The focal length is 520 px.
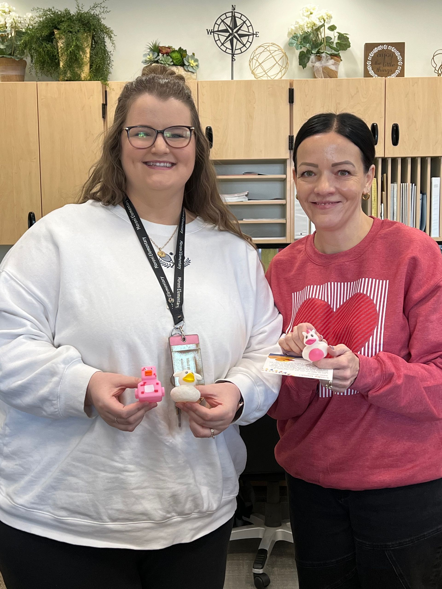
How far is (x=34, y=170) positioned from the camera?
367 centimetres

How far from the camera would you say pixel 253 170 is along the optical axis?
4117 mm

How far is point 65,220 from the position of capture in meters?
1.18

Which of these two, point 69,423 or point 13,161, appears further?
point 13,161

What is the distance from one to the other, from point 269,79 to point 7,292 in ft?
10.3

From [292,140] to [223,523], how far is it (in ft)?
9.57

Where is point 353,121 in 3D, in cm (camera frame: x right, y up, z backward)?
(34, 45, -134)

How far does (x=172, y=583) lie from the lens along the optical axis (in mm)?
1123

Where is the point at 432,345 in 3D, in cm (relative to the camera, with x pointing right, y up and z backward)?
(50, -12, -122)

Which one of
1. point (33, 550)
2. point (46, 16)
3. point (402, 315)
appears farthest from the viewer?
point (46, 16)

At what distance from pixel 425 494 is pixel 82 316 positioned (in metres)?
0.90

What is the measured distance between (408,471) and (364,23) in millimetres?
3715

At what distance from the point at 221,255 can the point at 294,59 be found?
10.5ft

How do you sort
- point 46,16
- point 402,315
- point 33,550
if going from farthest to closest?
point 46,16 > point 402,315 > point 33,550

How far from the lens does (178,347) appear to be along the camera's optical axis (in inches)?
43.3

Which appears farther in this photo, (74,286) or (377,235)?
(377,235)

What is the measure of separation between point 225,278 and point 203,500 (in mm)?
508

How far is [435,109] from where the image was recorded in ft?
11.8

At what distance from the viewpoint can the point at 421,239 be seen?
1.29m

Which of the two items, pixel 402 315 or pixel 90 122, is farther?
pixel 90 122

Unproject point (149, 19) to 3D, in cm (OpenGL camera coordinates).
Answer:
(-54, 207, -390)

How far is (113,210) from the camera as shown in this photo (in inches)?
49.0

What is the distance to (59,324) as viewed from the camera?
1123 mm
